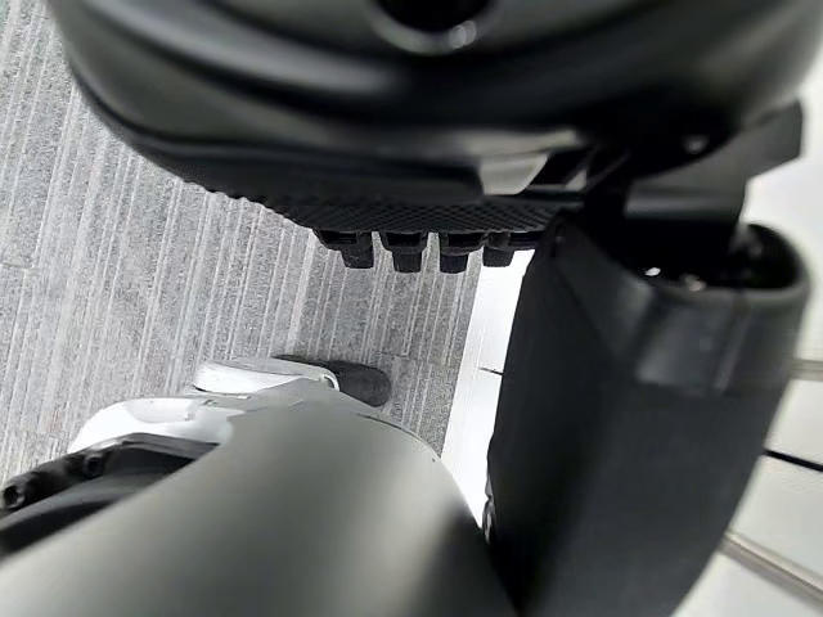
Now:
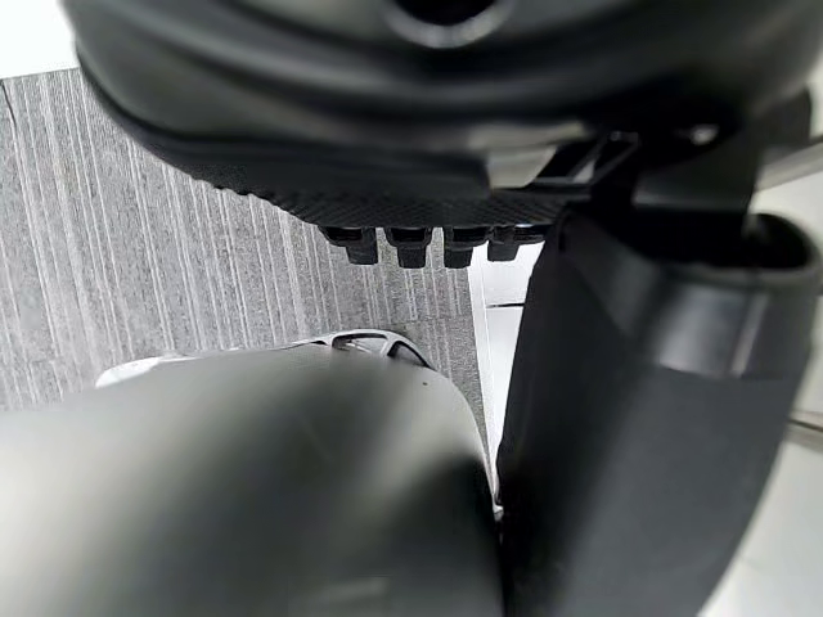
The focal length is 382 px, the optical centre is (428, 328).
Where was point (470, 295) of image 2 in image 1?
[463, 350]
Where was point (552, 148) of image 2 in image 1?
on the gripper
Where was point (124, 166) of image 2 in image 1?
hidden
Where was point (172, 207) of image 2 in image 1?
hidden
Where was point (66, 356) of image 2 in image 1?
[42, 270]
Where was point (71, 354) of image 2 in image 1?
[48, 270]
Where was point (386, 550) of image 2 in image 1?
out of view
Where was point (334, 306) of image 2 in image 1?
[334, 316]
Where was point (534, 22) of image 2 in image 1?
on the gripper
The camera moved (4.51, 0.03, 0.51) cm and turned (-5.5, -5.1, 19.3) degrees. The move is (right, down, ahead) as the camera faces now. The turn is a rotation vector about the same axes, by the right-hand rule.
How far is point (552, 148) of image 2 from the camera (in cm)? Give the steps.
In image 1: it moves with the camera, so can't triangulate
Estimated depth ≈ 5.0 cm
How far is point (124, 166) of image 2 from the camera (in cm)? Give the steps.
In image 1: hidden, so can't triangulate
Estimated depth ≈ 56.2 cm
